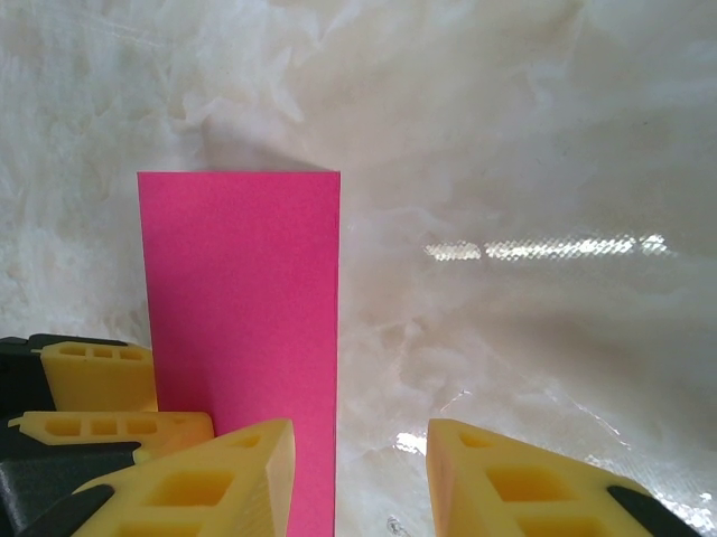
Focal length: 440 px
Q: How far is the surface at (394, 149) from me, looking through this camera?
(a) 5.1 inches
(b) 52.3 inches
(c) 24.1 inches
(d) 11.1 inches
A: (a) 5.1 inches
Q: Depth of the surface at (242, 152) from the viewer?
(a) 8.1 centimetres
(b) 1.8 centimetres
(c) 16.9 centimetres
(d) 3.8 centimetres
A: (c) 16.9 centimetres
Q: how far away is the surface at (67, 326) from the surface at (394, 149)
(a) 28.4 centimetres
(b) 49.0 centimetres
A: (a) 28.4 centimetres
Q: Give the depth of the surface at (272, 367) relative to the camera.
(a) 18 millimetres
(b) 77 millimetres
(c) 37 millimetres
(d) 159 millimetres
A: (d) 159 millimetres
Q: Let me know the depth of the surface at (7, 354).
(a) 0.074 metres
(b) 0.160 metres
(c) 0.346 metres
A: (b) 0.160 metres
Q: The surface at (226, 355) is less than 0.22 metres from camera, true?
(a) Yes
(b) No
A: (a) Yes
